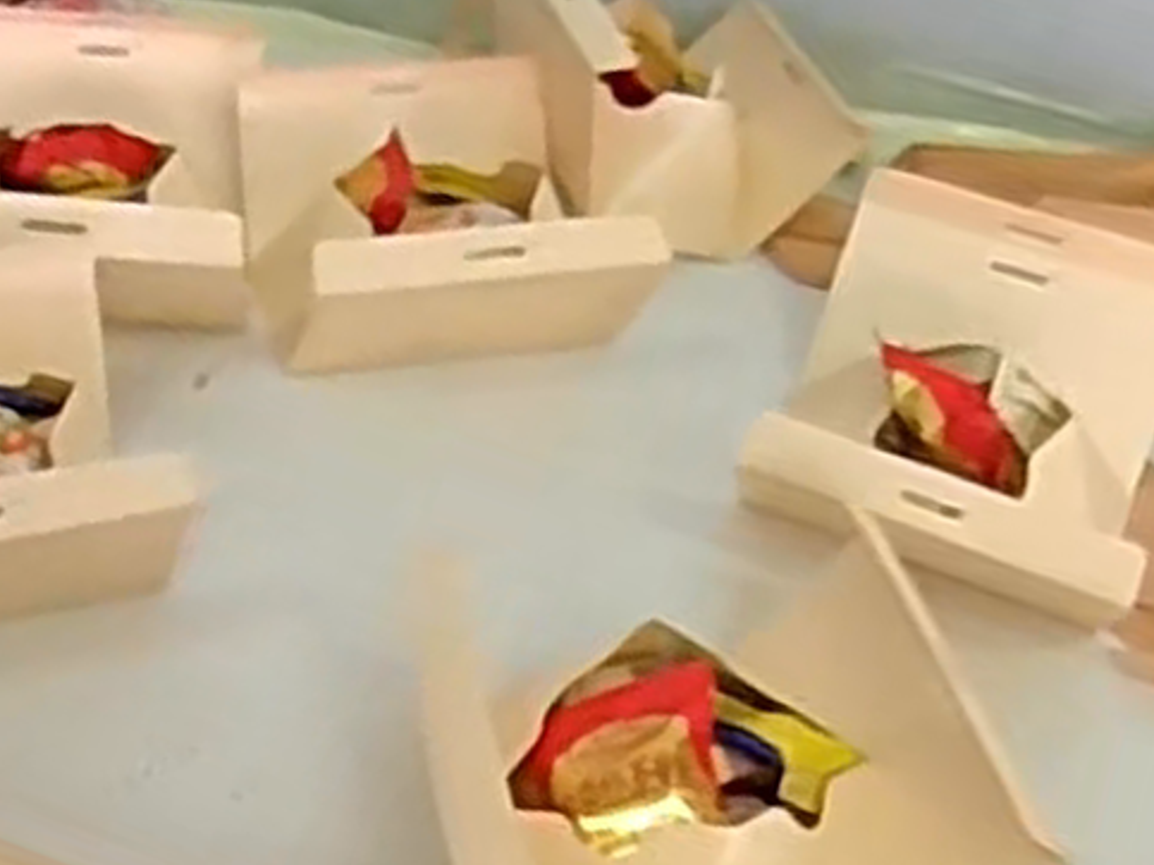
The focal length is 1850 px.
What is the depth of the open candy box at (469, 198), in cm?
69.6
